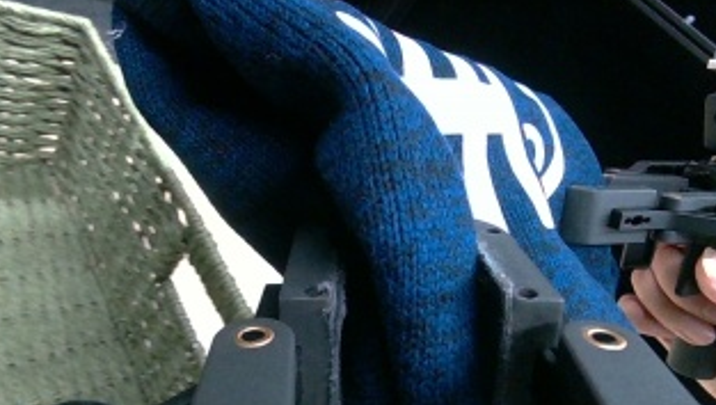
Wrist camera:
Prompt: What's the distance from my viewpoint to the spot at pixel (364, 152)?
A) 4.7 centimetres
B) 8.1 centimetres
C) 13.9 centimetres
Response: B

Prompt: What's the distance from my viewpoint to the spot at pixel (383, 179)?
A) 4.7 centimetres
B) 13.7 centimetres
C) 8.0 centimetres
Response: C

Prompt: What's the distance from my viewpoint to the spot at pixel (394, 76)?
A) 8.5 centimetres
B) 19.1 centimetres
C) 12.8 centimetres
D) 28.6 centimetres
Response: A

Prompt: What's the distance from my viewpoint to the spot at pixel (53, 56)?
A) 42.8 centimetres
B) 28.5 centimetres
Response: B

